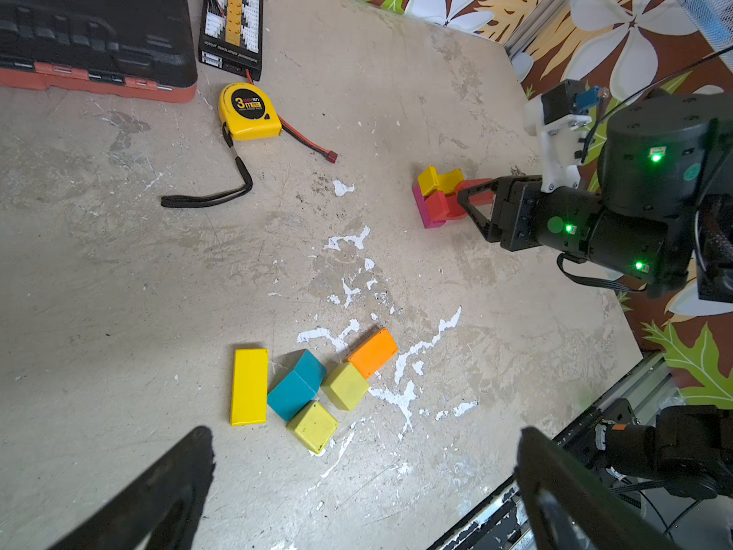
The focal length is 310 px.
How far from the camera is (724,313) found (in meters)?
0.544

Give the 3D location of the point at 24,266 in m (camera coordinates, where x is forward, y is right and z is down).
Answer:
(0.233, -0.260, -0.006)

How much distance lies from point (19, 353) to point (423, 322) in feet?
1.181

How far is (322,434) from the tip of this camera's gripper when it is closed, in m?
0.194

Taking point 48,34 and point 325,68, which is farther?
point 325,68

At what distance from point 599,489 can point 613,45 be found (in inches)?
33.06

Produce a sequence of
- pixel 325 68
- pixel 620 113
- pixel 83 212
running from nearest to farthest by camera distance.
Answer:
pixel 620 113, pixel 83 212, pixel 325 68

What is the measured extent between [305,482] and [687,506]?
0.655 m

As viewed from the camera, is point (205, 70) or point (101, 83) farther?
point (205, 70)

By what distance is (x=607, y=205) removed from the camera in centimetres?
23.3

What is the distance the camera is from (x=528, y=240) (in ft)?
1.056

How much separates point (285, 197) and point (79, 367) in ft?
0.741

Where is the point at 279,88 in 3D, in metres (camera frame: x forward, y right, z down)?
(0.389, -0.110, -0.222)

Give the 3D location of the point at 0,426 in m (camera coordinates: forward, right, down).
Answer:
(0.206, -0.245, 0.095)

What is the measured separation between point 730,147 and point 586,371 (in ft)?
1.365

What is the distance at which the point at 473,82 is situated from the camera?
23.99 inches

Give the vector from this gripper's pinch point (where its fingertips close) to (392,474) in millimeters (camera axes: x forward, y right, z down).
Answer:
(220, 27, 139)

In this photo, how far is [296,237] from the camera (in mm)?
341

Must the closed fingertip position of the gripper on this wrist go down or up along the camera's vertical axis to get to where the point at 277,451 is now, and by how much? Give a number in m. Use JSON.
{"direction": "down", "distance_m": 0.096}

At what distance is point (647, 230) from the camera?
231 millimetres

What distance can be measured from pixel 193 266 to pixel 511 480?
16.84 inches

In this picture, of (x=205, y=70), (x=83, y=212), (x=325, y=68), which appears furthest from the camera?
(x=325, y=68)

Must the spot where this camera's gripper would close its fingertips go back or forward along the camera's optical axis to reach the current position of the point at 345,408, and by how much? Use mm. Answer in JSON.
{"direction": "forward", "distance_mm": 192}

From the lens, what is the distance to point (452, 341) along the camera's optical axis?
15.65 inches

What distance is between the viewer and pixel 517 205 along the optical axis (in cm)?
30.2

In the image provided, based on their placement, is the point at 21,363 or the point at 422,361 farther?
the point at 422,361

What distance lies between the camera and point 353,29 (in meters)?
0.490
